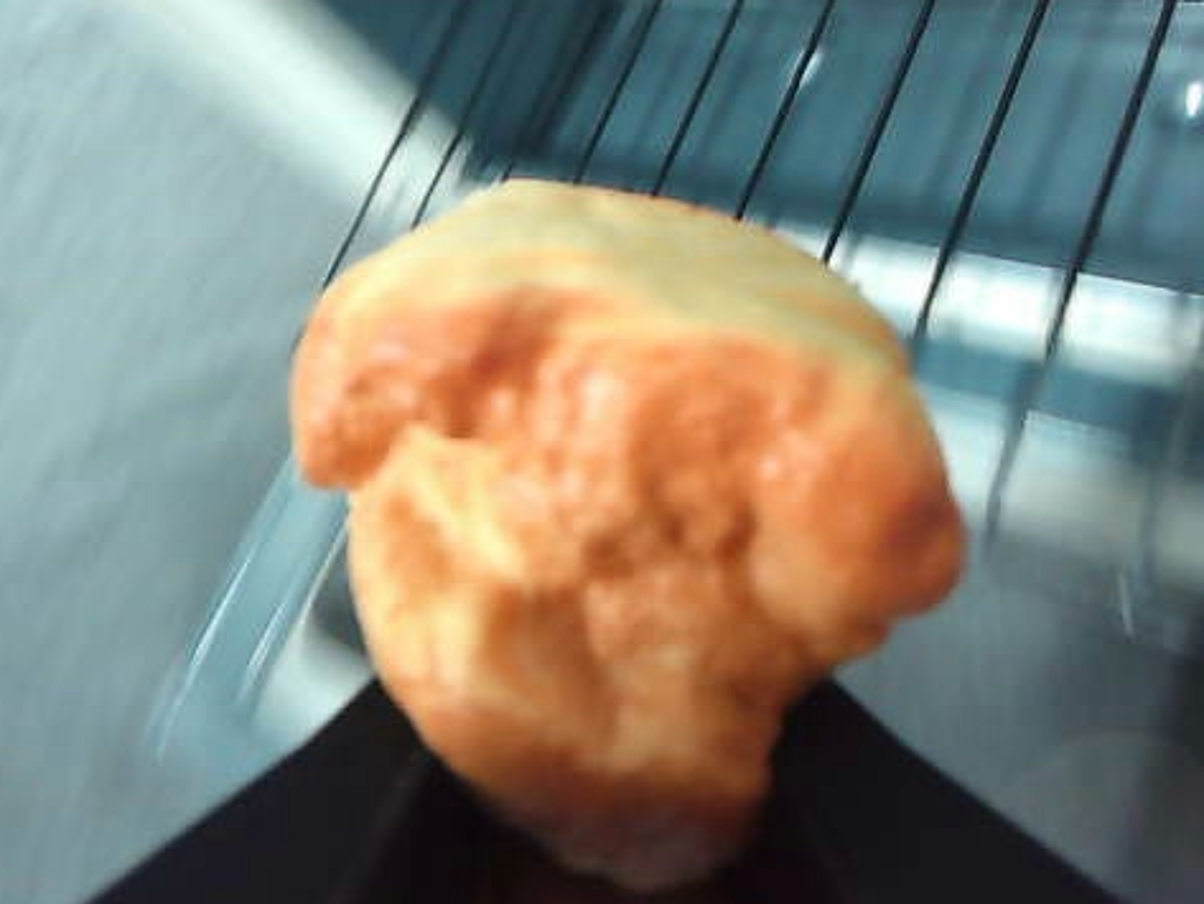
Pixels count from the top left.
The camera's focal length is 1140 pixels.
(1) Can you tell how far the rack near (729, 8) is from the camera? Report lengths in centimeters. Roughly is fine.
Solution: 34 cm
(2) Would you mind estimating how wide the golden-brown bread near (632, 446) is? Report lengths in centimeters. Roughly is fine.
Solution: 4 cm
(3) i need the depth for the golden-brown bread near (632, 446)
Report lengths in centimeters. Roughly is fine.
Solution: 7 cm
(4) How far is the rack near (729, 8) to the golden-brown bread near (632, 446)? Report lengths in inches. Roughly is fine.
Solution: 11 in
